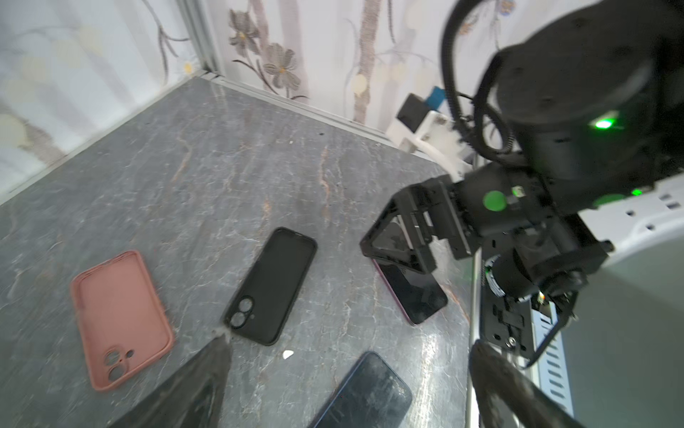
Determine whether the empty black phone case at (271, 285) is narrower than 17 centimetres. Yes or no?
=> Yes.
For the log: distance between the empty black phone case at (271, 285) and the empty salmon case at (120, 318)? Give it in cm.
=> 17.8 centimetres.
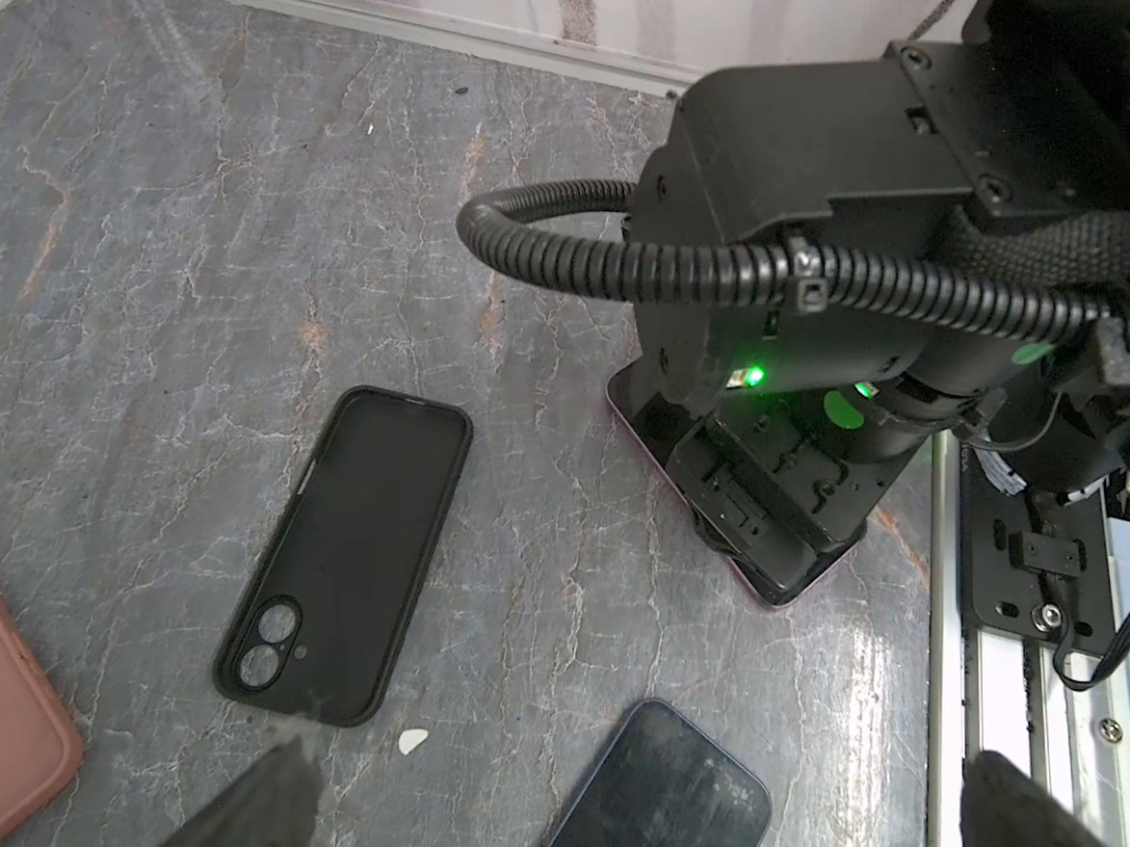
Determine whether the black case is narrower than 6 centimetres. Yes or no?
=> No.
